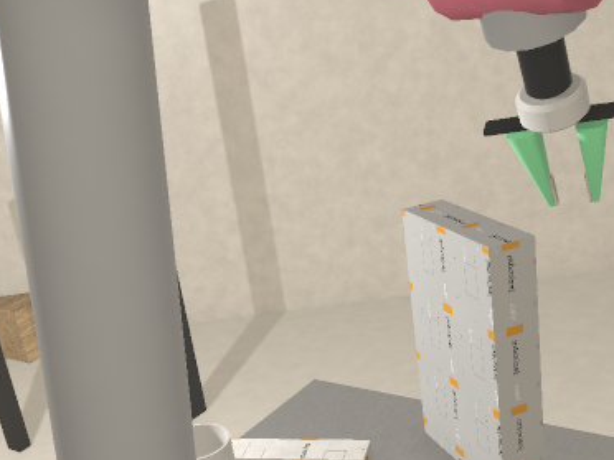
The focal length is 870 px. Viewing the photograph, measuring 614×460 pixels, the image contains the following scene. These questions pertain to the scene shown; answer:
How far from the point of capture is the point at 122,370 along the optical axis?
1.549 feet

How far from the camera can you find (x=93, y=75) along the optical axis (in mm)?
441

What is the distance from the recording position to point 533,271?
0.903m

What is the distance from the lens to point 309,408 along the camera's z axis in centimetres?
124.9

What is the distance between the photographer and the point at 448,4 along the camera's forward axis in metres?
0.722

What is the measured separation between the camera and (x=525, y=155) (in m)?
0.811

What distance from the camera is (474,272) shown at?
914 millimetres

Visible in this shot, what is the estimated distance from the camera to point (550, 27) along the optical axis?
70.0cm

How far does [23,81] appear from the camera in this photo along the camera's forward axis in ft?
1.448
